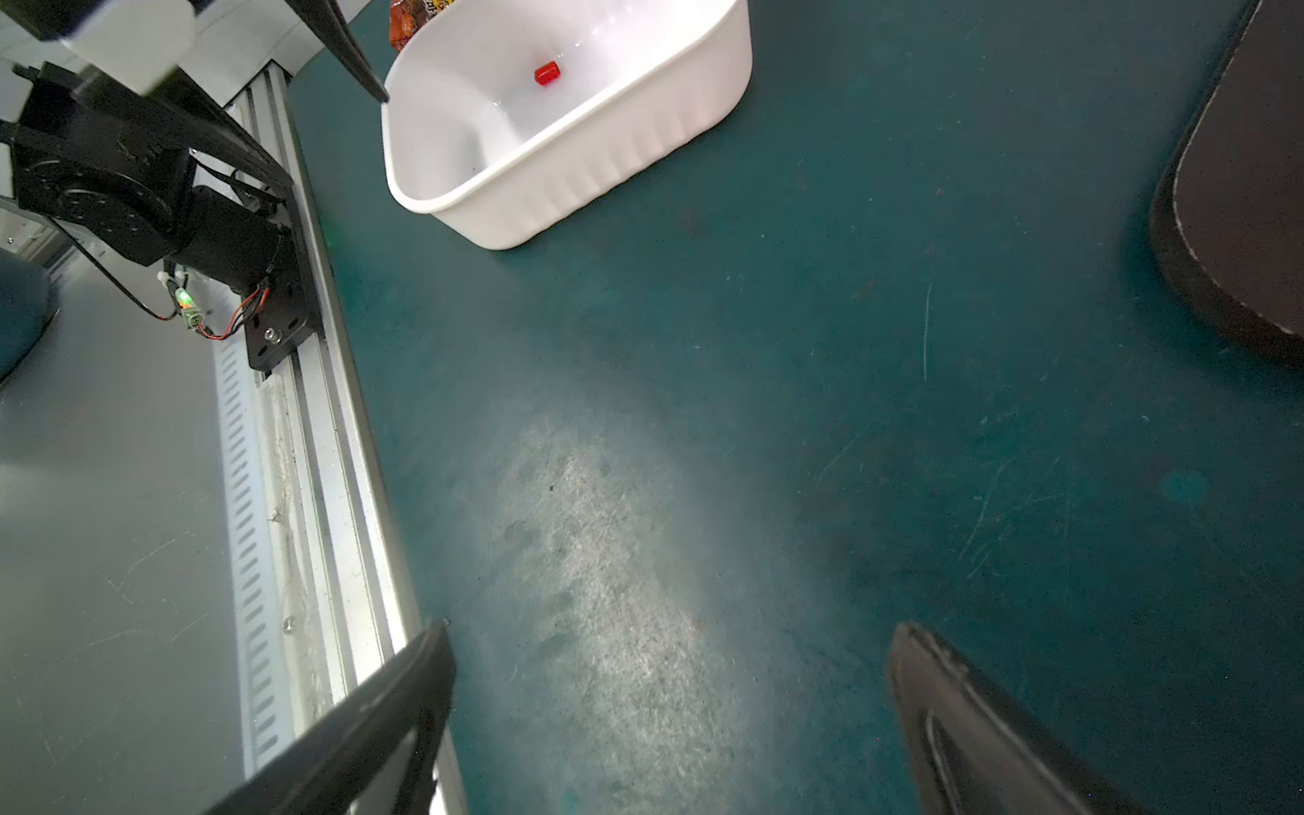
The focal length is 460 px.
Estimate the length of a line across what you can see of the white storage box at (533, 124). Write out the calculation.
True size ~ 22.7 cm
Endpoints: (382, 124), (714, 124)
Size in pixels = 714 - 382 = 332 px
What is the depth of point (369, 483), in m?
0.313
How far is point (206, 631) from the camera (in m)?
0.326
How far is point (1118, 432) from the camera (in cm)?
19.0
